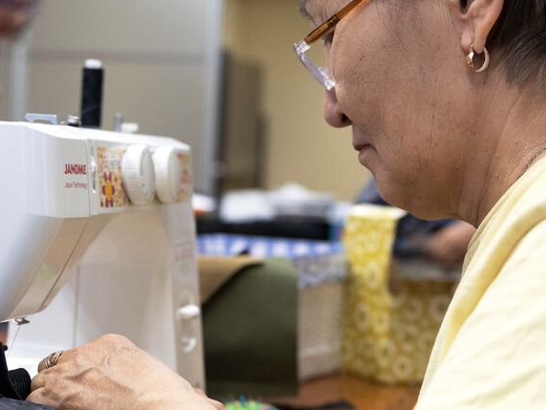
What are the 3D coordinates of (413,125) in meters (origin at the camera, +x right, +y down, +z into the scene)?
(0.12, -0.07, 0.93)

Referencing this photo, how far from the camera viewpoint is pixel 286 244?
1.91 metres

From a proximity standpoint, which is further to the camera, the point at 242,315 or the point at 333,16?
the point at 242,315

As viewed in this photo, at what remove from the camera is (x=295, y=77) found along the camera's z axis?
5653mm

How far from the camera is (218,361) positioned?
5.20 feet

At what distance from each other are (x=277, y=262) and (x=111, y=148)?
536 millimetres

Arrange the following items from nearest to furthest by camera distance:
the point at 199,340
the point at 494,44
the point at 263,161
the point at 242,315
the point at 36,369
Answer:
the point at 494,44
the point at 36,369
the point at 199,340
the point at 242,315
the point at 263,161

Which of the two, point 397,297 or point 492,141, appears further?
point 397,297

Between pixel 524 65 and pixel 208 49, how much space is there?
13.5 ft

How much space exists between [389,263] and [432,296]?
0.29 feet

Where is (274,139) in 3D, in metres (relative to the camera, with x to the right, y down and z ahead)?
(0.00, -0.35, 5.71)

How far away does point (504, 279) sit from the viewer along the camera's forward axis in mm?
743

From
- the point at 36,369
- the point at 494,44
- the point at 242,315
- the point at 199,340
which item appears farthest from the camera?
the point at 242,315

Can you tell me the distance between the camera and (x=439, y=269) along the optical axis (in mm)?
1790

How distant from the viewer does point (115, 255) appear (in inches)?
49.5

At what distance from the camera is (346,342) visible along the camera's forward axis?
185 centimetres

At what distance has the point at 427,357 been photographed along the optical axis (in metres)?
1.80

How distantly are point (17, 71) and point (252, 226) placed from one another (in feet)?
11.1

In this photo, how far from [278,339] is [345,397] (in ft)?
0.52

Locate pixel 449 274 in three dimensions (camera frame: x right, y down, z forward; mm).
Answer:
(280, 112, 1756)

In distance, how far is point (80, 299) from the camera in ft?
4.01

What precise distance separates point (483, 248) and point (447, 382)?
0.16 metres

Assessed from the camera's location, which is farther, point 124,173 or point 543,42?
point 124,173
